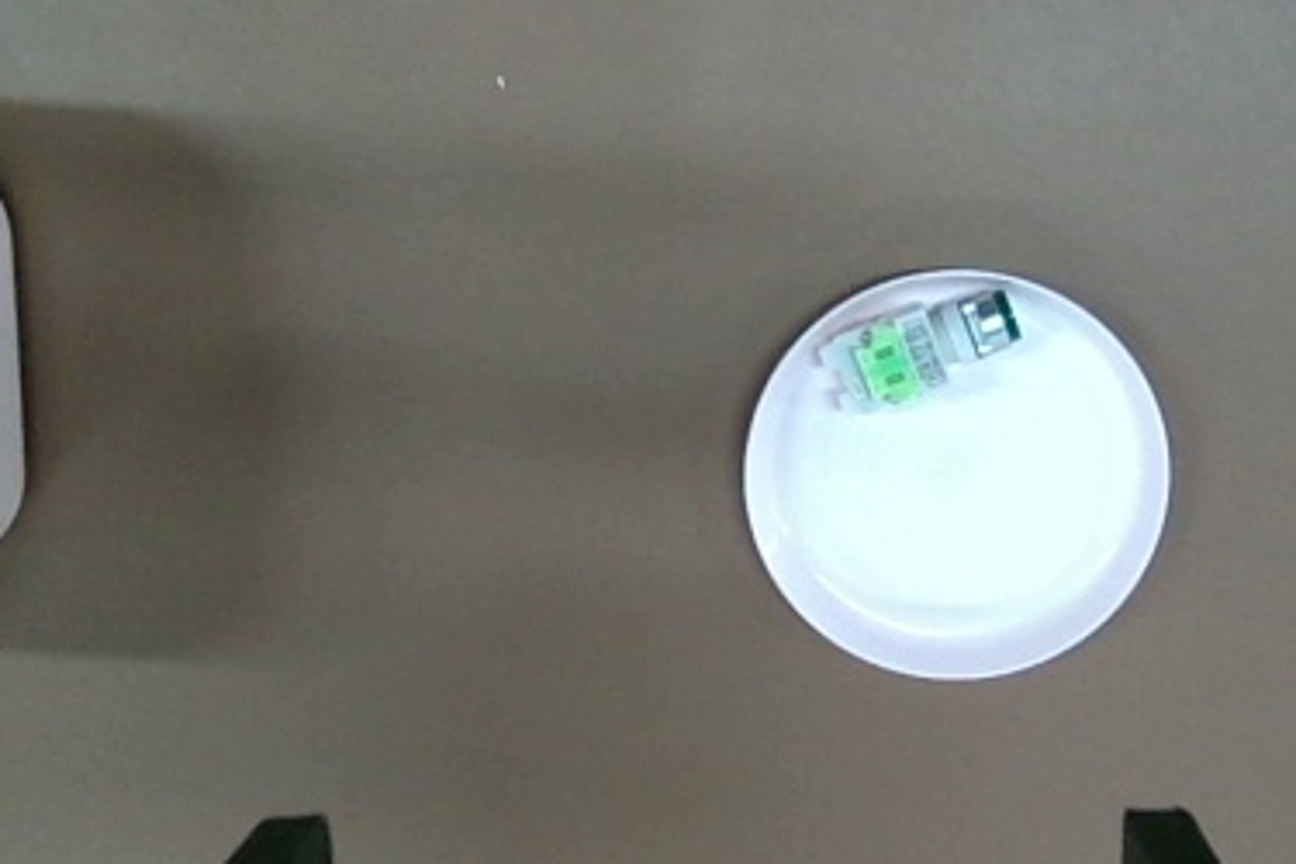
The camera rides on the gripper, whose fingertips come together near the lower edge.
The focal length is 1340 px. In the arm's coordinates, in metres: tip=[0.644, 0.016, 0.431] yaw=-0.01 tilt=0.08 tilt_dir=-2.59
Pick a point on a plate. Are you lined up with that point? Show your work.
Plate: pixel (959, 533)
Spot straight below the gripper: (849, 334)
Error right in the picture ~ 0.047 m
Error up in the picture ~ -0.094 m
Picture right, in the arm's axes = (cos(yaw), sin(yaw)) = (cos(-0.01), sin(-0.01)) = (1.000, -0.010)
Picture up, in the arm's axes = (-sin(yaw), cos(yaw)) = (0.010, 1.000)
Move = error right * picture right + error up * picture up = 0.047 * (1.000, -0.010) + (-0.094) * (0.010, 1.000) = (0.046, -0.094) m
Goal = tip + move = (0.644, 0.016) + (0.046, -0.094) = (0.690, -0.078) m
Length of the move = sqrt(0.046**2 + (-0.094)**2) = 0.105 m
Lined up (within 0.02 m)? 0.105 >= 0.02, so no
